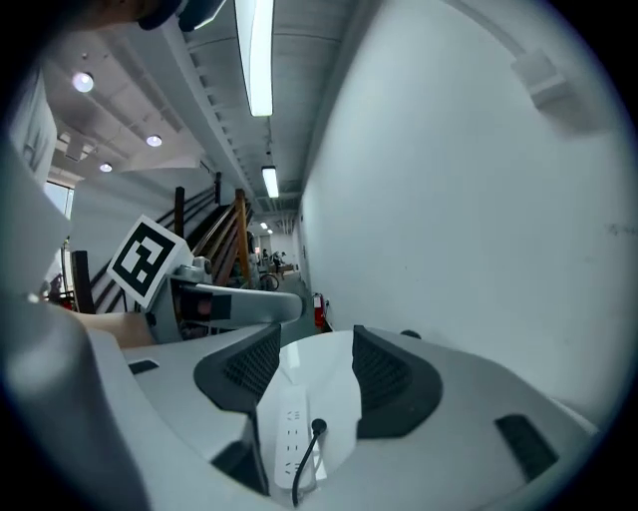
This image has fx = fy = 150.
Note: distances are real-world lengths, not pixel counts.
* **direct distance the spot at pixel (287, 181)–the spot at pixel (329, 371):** 3.2 metres
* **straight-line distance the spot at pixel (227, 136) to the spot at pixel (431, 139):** 2.1 metres
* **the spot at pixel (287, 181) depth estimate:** 2.9 metres
